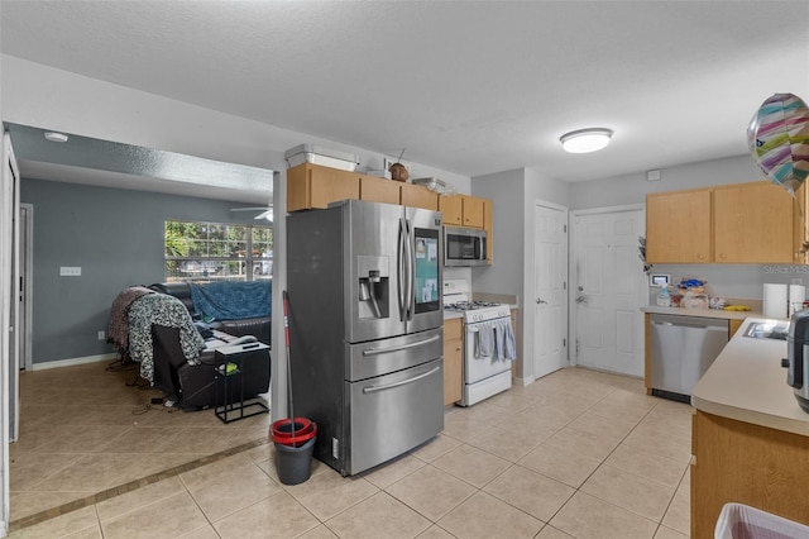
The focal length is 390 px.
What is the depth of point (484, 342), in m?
3.787
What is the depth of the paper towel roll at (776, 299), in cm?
344.4
